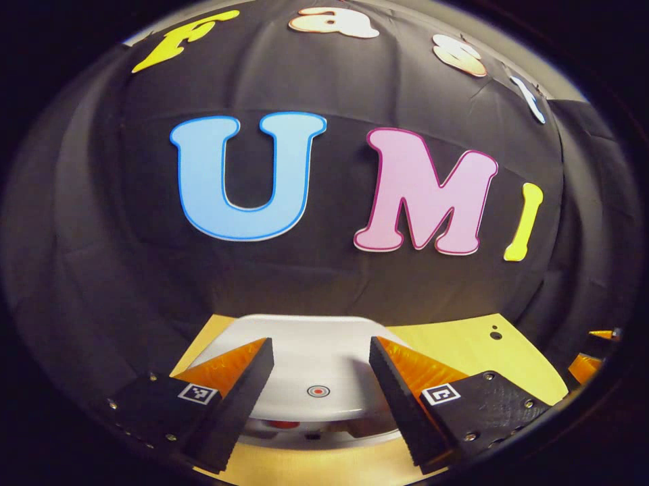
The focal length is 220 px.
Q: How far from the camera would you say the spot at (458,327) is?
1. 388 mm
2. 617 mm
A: 2
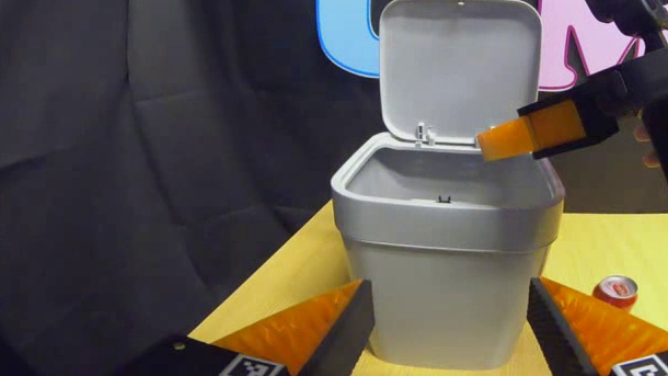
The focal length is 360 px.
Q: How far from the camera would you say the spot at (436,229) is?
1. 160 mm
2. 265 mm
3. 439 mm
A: 2
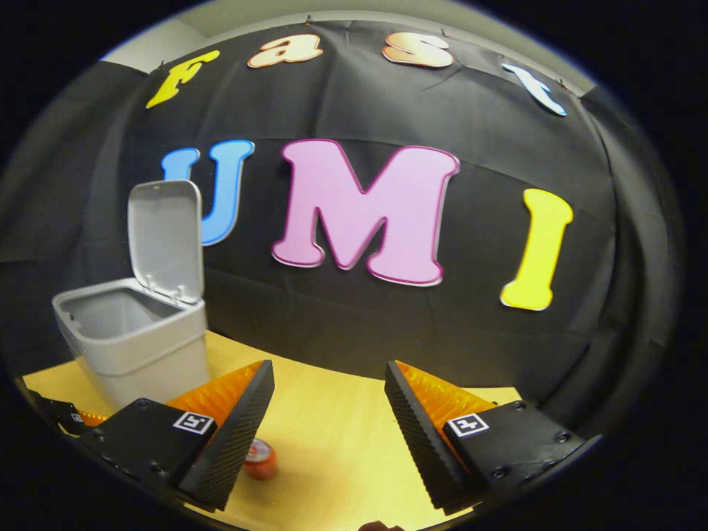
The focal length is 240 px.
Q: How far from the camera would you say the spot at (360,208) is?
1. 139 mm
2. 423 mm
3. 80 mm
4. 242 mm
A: 2
